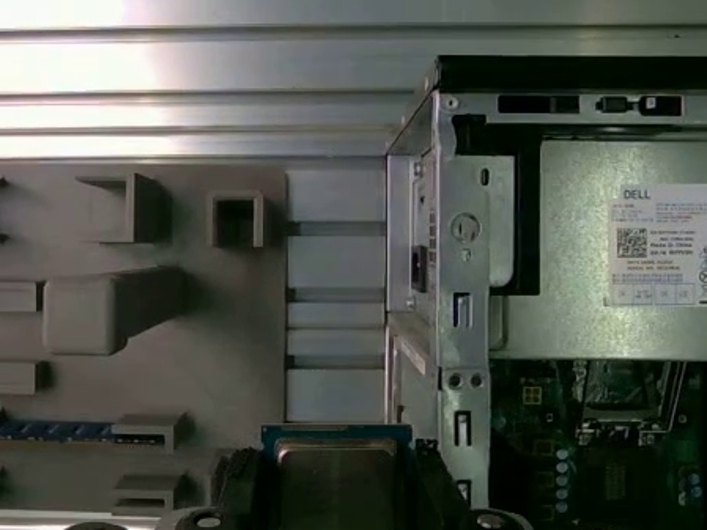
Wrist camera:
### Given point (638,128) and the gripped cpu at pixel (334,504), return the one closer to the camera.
the gripped cpu at pixel (334,504)

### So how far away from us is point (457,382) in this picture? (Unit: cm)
roughly 20.6 cm

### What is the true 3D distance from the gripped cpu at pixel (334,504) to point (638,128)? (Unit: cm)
roughly 15.7 cm

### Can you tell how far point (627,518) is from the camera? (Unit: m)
roughly 0.371 m

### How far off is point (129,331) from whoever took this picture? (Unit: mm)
roughly 250 mm

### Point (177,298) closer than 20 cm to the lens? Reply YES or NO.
NO

